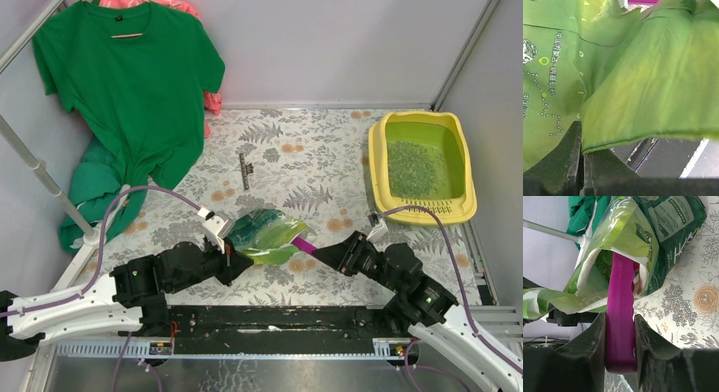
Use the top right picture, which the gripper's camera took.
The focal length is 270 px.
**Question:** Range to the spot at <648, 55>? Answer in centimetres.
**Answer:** around 12.3 cm

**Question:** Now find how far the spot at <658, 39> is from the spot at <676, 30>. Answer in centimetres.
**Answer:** around 1.0 cm

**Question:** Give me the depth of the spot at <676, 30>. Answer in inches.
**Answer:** around 5.1 in

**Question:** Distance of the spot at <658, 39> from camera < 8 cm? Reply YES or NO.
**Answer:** NO

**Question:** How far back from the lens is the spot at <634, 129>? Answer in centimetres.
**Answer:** around 10.8 cm

